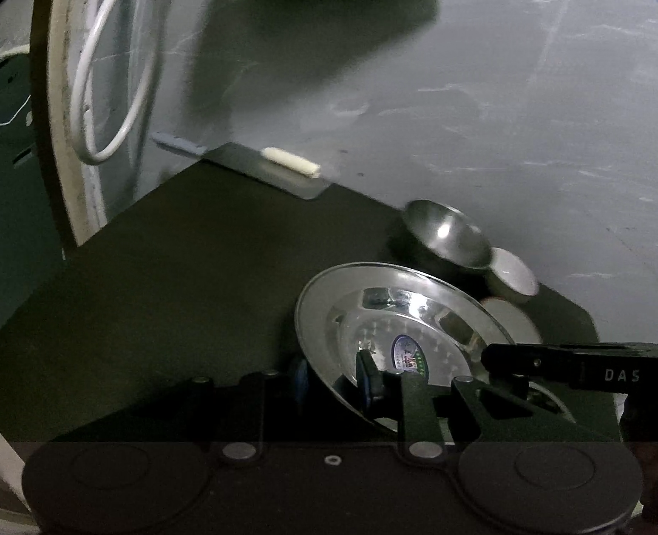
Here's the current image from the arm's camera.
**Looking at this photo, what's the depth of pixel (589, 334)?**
390 millimeters.

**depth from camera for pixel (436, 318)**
221 millimeters.

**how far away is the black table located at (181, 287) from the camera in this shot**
261 millimeters.

